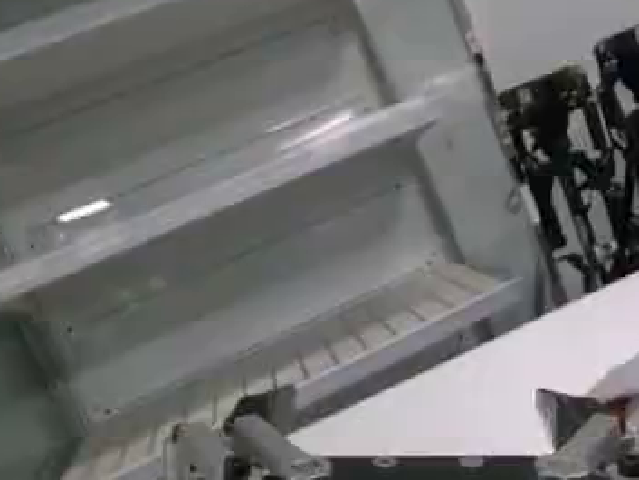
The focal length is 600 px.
| deeper object, the point at (382,165) vs the point at (424,95) | the point at (382,165) |
| deeper object, the point at (232,236) vs the point at (511,263) | the point at (232,236) |
| lens-to-point at (20,115) distance | 1.33 m |
| the point at (180,321) depth from viewpoint | 1.38 m |
